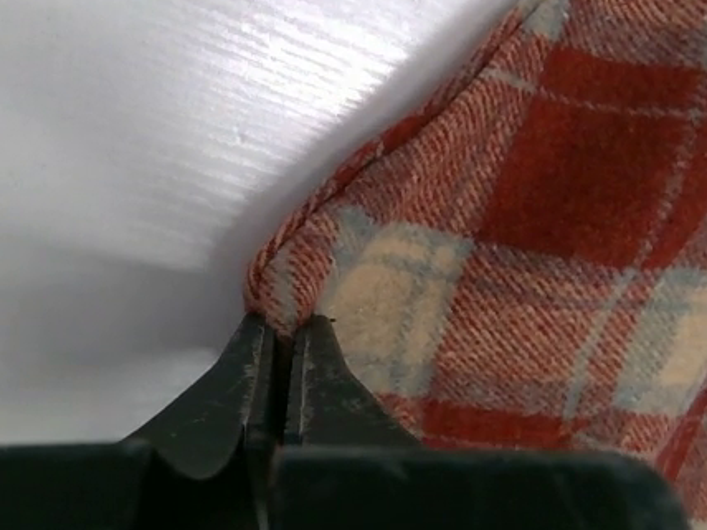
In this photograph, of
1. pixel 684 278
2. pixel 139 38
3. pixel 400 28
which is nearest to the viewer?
pixel 139 38

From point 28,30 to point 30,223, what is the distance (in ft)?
0.117

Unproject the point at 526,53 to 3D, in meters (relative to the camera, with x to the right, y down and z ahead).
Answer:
(0.038, -0.046, 0.143)

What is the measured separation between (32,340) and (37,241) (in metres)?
0.021

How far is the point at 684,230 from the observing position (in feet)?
0.533

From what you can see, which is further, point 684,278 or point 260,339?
point 684,278

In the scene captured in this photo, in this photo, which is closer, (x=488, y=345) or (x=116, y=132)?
(x=116, y=132)

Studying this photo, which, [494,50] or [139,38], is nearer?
[139,38]

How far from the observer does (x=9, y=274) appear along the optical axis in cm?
12.2

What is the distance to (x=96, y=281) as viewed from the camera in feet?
0.427

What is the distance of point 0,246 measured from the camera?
120 mm

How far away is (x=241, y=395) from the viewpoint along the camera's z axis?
0.308 feet

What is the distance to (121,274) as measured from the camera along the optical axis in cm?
13.2

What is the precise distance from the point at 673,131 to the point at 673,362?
0.206 ft

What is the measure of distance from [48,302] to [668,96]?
5.70 inches

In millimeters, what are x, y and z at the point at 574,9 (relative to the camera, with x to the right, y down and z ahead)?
(48, -56, 144)

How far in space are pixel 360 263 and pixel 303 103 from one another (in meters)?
0.036

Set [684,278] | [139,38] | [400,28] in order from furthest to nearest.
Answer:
[684,278]
[400,28]
[139,38]

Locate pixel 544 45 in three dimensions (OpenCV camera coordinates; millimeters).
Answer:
(42, -48, 144)

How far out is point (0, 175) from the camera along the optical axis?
0.115 meters

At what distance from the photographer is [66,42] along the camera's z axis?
4.44 inches

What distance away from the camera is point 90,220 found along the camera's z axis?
4.93 inches

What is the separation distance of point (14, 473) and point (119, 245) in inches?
4.05
